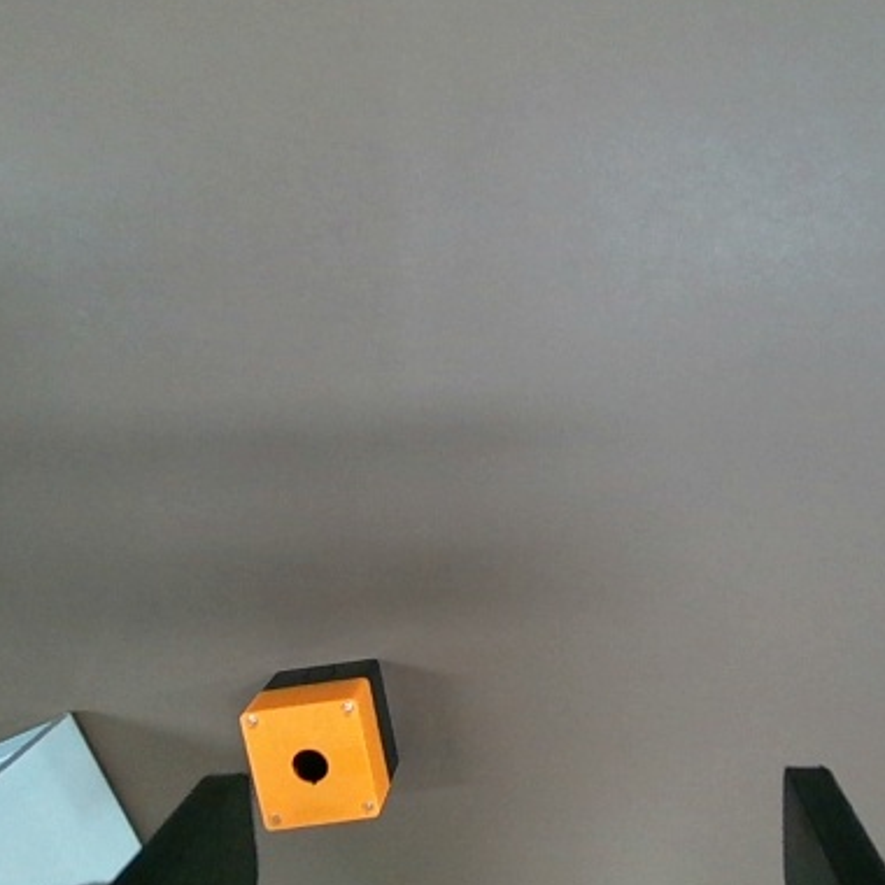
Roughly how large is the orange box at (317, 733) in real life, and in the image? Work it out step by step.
Actual size ≈ 9.5 cm
Edges: (307, 668), (331, 822)
Size in pixels = √((331 − 307)² + (822 − 668)²) = 156 px
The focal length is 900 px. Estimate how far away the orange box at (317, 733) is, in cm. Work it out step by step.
Distance from the camera = focal length × actual size / size in pixels = 900 × 9.5 / 156 = 54.8 cm
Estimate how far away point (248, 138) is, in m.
0.53
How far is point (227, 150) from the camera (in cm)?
53.5
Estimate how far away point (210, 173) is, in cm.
53.8
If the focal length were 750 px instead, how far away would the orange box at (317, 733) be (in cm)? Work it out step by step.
Distance from the camera = focal length × actual size / size in pixels = 750 × 9.5 / 156 = 45.7 cm
